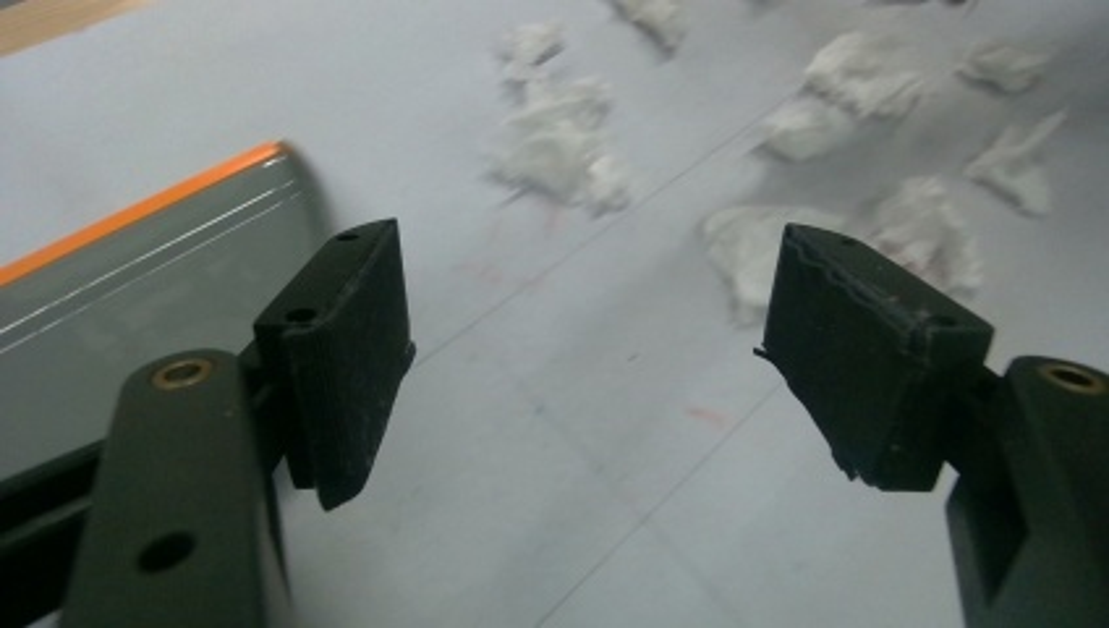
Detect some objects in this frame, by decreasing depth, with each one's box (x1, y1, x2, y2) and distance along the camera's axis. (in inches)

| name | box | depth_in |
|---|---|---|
| crumpled white tissue | [500, 21, 565, 84] | 11.8 |
| crumpled white tissue | [957, 42, 1049, 94] | 11.3 |
| crumpled white tissue | [806, 31, 926, 118] | 11.1 |
| crumpled white tissue | [761, 99, 858, 162] | 10.3 |
| crumpled white tissue | [494, 78, 630, 212] | 10.0 |
| crumpled white tissue | [965, 113, 1067, 217] | 10.0 |
| crumpled white tissue | [701, 204, 842, 324] | 9.0 |
| crumpled white tissue | [845, 178, 983, 296] | 8.7 |

